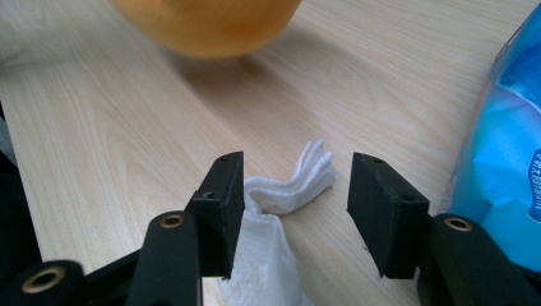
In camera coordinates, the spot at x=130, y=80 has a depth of 263 mm.
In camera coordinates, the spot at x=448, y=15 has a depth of 270 mm.
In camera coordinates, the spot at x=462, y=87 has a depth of 212 mm.
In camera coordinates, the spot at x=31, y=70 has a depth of 293 mm.
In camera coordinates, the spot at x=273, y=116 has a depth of 215 mm.
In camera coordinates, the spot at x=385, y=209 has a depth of 74 mm.
